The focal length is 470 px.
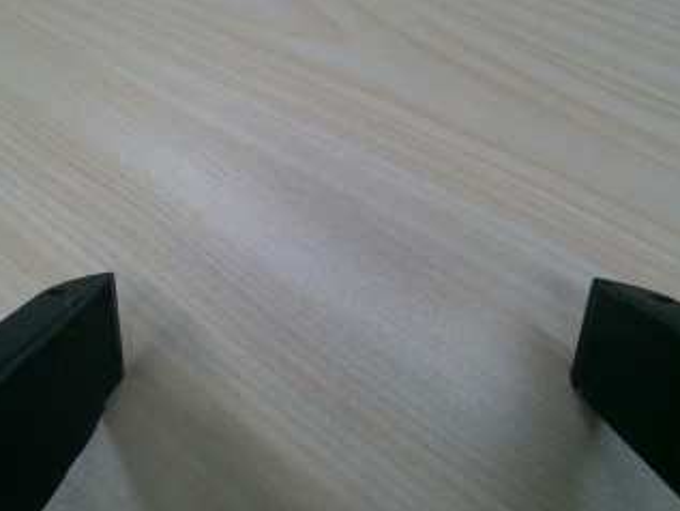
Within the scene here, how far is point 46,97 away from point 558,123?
145mm

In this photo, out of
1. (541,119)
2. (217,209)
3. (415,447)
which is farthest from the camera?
(541,119)

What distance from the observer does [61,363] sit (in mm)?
61

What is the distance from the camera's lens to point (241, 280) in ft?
0.35

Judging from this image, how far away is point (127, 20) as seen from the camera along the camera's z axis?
143mm

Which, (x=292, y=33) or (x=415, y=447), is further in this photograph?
(x=292, y=33)

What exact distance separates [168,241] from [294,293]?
0.109ft

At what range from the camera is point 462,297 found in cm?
10.9

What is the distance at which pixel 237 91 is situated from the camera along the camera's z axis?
132 millimetres

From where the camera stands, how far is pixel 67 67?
0.434ft

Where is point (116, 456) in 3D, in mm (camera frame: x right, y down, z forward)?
(-44, 40, 88)

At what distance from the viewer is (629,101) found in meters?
0.14

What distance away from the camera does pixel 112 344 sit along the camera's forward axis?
78mm

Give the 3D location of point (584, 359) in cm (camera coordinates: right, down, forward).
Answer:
(4.9, 2.1, 9.8)

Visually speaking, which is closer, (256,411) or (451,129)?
(256,411)

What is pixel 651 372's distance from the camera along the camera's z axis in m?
0.07

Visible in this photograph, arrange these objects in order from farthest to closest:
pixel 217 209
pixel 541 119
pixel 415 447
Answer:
pixel 541 119 > pixel 217 209 > pixel 415 447

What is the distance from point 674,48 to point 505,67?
0.177 feet

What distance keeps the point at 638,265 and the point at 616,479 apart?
4.9 cm

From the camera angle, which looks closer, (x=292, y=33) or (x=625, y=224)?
(x=625, y=224)

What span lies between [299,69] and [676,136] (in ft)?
0.35

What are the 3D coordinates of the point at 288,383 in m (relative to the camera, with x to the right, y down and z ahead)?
(-0.011, 0.027, 0.097)

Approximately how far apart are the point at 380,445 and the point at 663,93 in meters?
0.13
